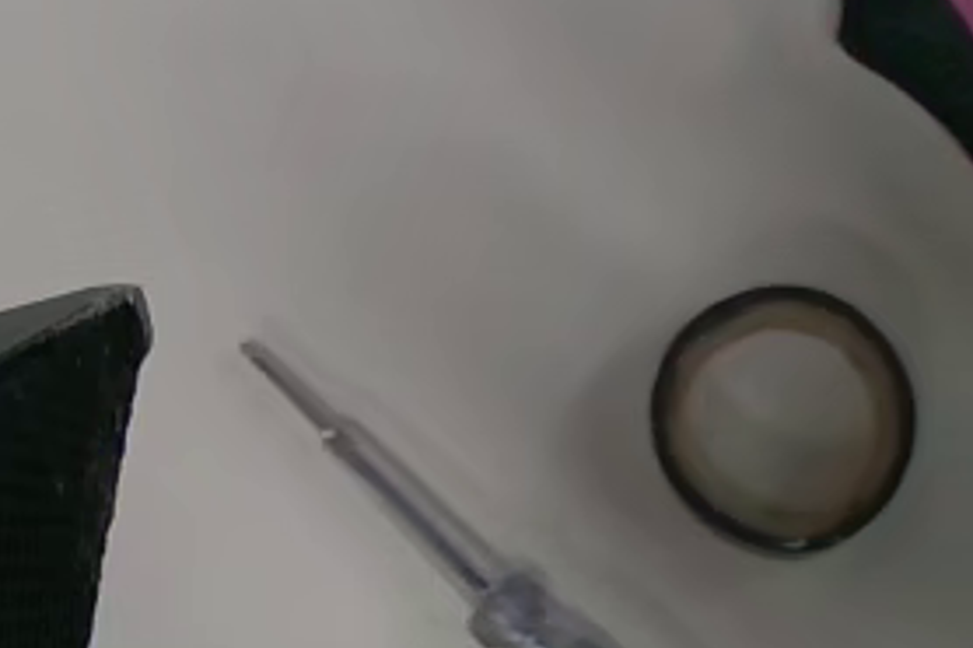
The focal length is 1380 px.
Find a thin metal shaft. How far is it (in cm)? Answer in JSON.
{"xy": [414, 509], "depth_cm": 22.3}
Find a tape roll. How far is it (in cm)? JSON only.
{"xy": [782, 390], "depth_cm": 22.0}
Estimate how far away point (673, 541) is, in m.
0.216
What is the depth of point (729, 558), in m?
0.214
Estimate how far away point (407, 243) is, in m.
0.241
